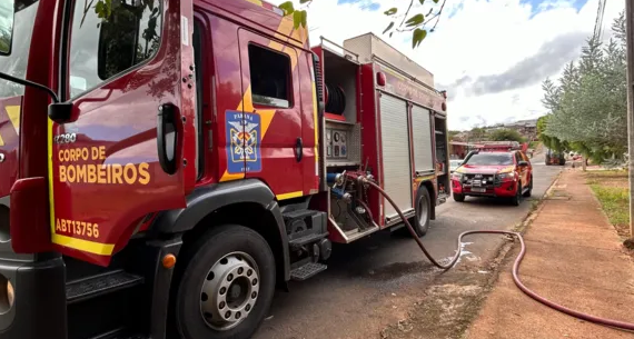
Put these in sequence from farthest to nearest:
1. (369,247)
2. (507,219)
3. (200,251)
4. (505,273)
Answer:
1. (507,219)
2. (369,247)
3. (505,273)
4. (200,251)

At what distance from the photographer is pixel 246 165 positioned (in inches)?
112

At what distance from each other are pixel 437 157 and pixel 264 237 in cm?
593

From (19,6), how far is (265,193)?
2.10 meters

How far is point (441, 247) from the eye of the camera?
6.20 m

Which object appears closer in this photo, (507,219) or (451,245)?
(451,245)

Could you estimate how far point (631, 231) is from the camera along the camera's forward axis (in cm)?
632

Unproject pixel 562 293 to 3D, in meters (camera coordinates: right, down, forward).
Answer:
(2.48, 1.27, 4.00)

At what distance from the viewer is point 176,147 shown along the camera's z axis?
1.74 m

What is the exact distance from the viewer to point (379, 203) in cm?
493

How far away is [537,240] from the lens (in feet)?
20.7

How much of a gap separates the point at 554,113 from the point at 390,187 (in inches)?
711

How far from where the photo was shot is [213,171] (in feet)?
8.49

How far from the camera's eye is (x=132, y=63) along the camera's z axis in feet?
6.50

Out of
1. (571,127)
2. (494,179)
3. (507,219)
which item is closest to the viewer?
(507,219)

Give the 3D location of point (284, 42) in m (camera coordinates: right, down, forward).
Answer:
(-0.32, -1.20, 3.39)

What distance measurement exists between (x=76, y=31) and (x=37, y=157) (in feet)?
2.68

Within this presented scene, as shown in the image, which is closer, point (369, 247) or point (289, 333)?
point (289, 333)

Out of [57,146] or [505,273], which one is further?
[505,273]

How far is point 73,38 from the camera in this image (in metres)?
2.11

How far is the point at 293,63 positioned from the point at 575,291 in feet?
12.3

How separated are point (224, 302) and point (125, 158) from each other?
1339 mm

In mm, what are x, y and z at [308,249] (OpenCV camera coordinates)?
(-98, 811, 3692)
